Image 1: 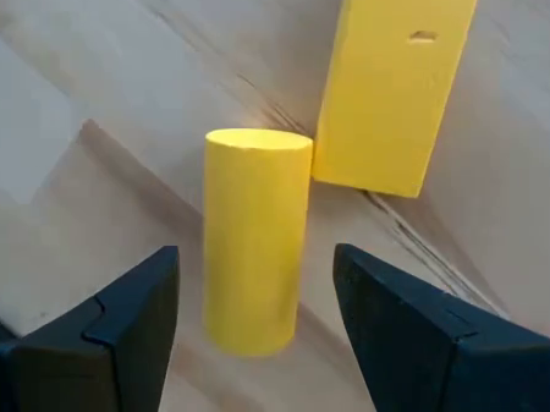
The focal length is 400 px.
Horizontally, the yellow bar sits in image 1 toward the right.
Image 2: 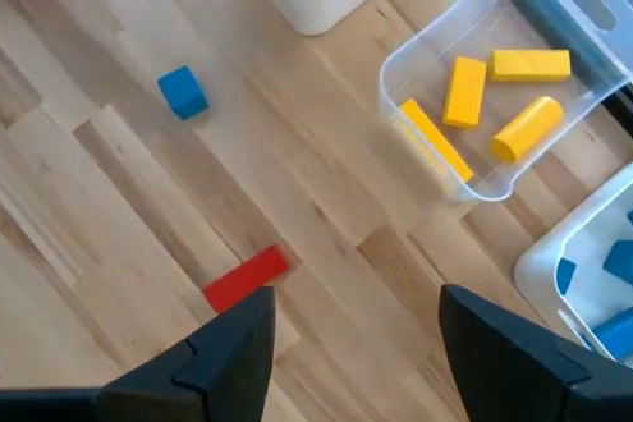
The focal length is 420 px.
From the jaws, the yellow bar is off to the right as seen in the photo.
